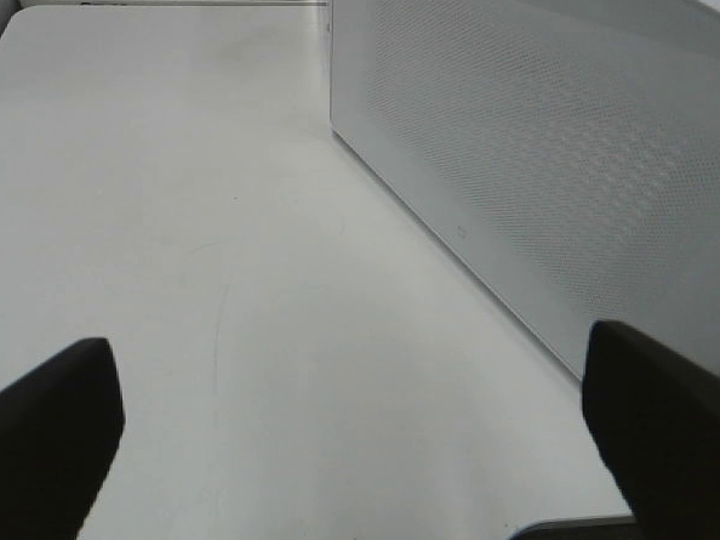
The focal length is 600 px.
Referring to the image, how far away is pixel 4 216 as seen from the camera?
46.5 centimetres

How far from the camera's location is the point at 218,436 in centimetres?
36.6

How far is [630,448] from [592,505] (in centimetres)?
27.9

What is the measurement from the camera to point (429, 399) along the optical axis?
388 mm

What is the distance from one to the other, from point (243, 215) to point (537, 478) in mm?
283

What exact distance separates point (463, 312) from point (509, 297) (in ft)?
0.110

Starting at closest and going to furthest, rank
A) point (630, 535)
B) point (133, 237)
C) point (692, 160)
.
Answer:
point (692, 160)
point (630, 535)
point (133, 237)

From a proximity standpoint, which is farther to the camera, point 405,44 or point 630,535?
point 405,44

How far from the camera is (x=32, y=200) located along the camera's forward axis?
1.562 ft

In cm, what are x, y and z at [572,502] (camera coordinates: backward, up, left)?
(-35.4, -13.3, -12.1)

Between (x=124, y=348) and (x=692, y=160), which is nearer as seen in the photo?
(x=692, y=160)

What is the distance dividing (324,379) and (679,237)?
22.2 centimetres

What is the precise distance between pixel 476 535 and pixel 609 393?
258 millimetres

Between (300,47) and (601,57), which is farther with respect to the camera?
(300,47)

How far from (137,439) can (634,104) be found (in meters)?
0.324

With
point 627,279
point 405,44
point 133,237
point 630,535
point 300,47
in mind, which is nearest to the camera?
point 627,279

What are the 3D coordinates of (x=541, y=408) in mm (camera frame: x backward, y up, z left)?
(-388, -87, -115)

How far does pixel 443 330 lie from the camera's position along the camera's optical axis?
419mm

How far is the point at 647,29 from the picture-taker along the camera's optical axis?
0.822 feet

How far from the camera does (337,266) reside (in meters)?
0.450

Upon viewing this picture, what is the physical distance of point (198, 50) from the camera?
2.022 feet

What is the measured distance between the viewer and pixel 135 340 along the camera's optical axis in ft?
1.325

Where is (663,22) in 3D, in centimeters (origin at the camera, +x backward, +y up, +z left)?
(-24.4, 10.1, -12.4)
